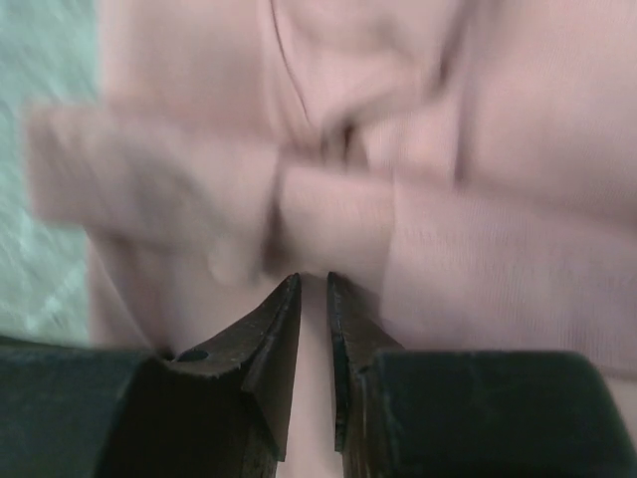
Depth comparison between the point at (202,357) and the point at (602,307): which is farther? point at (602,307)
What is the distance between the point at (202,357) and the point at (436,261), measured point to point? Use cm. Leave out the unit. 7.3
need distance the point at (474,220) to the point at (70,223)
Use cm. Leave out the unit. 18.3
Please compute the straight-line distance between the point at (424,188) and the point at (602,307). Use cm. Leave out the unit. 6.0
